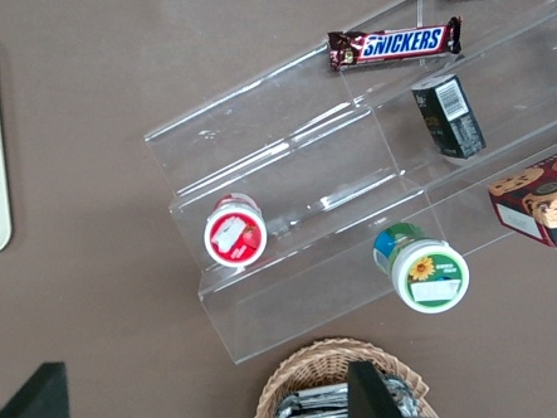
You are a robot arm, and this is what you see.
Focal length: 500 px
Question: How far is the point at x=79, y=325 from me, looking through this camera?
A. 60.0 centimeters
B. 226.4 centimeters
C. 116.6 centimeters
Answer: A

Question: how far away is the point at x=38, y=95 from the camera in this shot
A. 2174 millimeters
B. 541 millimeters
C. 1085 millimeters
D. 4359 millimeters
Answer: B

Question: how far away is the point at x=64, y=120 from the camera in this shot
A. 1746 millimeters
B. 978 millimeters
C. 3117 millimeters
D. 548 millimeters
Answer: D

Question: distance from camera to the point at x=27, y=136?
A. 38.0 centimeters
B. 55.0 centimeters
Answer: B

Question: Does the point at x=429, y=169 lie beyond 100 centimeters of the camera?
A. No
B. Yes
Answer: A

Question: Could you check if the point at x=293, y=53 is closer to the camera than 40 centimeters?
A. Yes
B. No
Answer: B

